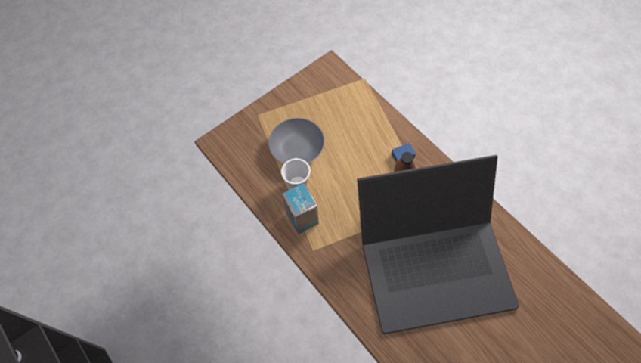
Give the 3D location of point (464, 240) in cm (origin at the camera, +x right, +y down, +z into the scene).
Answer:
(36.9, 15.0, 133.5)

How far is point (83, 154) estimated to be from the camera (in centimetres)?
251.1

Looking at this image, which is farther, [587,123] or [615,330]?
[587,123]

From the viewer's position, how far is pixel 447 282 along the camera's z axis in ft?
4.224

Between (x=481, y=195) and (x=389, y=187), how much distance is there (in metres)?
0.244

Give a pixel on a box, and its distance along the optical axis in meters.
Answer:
(301, 208), 1.268 meters

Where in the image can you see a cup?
[295,172]

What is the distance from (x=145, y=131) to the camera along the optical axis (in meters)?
2.561

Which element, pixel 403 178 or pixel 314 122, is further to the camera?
pixel 314 122

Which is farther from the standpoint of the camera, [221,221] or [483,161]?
[221,221]

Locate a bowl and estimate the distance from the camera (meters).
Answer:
(296,140), 1.492 meters

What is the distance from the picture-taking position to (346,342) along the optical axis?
2.083 metres

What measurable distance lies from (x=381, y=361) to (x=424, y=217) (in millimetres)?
364

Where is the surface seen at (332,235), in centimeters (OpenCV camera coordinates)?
(3.3, 14.1, 136.3)

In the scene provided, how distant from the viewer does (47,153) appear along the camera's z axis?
8.269 feet

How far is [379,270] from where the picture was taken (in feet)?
4.286

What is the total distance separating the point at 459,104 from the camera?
101.52 inches

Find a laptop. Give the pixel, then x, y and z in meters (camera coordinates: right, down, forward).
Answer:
(433, 244), at (0.289, 0.161, 1.332)

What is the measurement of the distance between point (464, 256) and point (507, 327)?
7.56 inches

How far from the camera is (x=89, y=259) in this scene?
7.449 feet

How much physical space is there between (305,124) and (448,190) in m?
0.459
